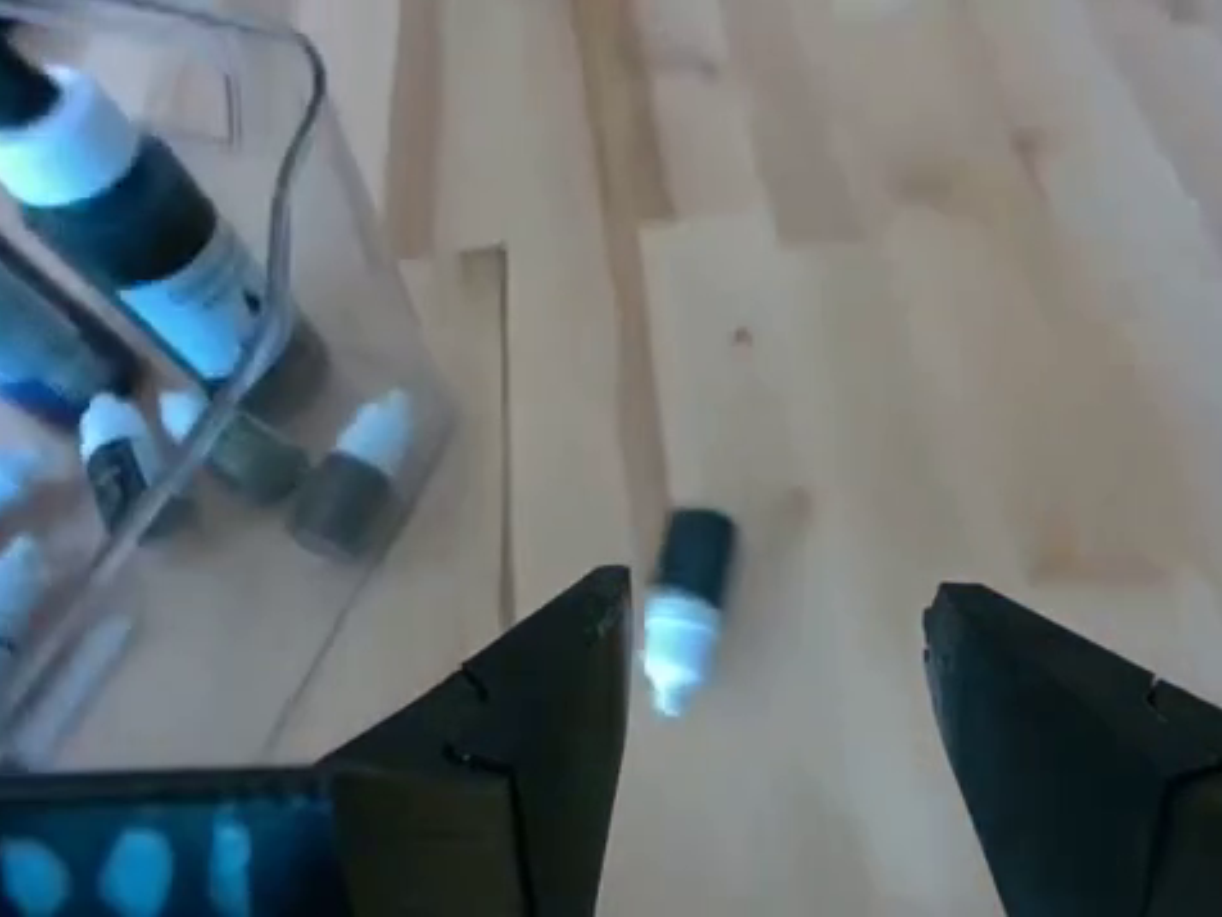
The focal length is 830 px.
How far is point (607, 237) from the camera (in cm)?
27.6
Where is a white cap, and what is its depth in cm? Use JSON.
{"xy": [65, 157], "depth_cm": 17.1}
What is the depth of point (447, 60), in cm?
32.7
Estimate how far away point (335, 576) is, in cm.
22.3
